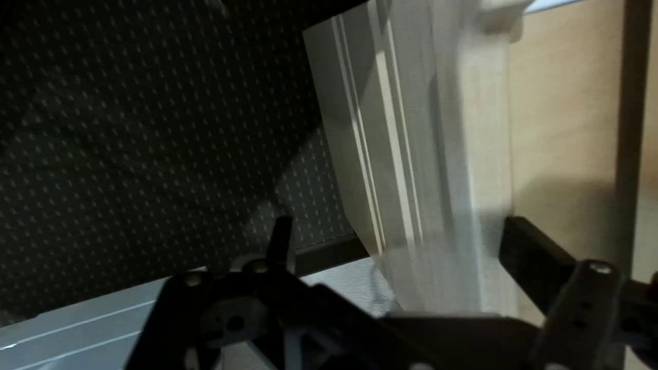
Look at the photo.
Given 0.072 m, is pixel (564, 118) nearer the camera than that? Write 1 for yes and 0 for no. 0
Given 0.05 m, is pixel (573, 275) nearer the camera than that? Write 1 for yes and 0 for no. 0
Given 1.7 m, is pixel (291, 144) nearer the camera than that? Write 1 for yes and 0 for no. 1
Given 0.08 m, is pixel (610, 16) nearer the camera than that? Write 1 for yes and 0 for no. 0
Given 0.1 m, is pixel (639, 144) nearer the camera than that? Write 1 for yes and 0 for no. 0
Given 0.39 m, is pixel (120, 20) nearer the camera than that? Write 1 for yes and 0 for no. 0
